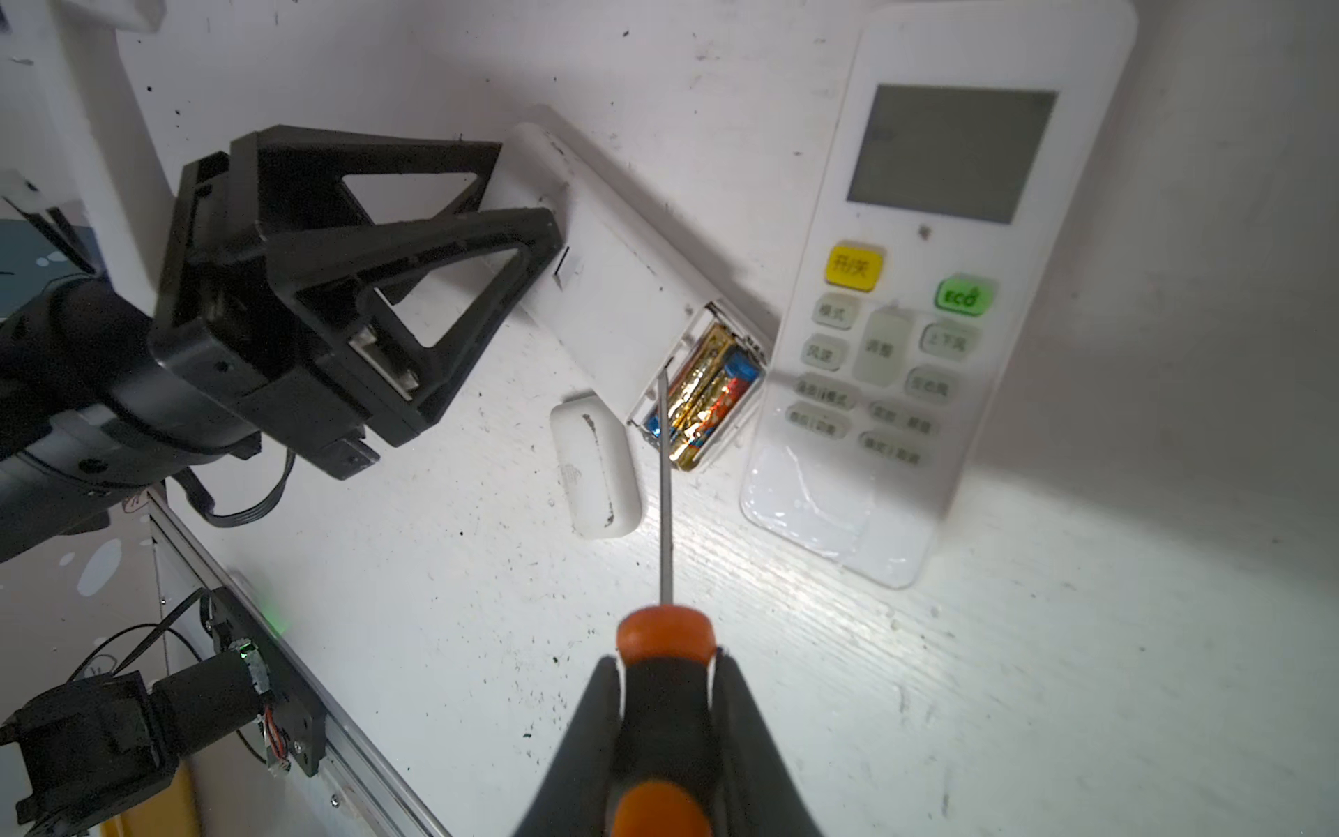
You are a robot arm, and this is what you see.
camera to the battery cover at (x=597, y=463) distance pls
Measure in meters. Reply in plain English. Somewhere near 0.183 metres.
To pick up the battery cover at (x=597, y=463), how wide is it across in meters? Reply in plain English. Something like 0.031 metres.
